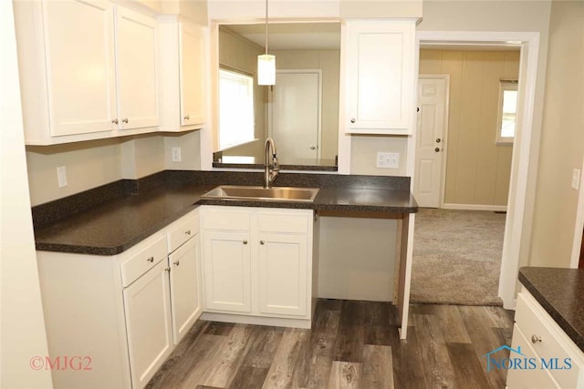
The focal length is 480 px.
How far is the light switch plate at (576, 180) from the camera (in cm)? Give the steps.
Endpoints: (577, 168), (574, 189)
True size ≈ 12.6 cm
Size in pixels = sqrt((577 - 574)^2 + (189 - 168)^2) = 21 px
Distance = focal length * true size / size in pixels = 480 * 12.6 / 21 = 288.0 cm
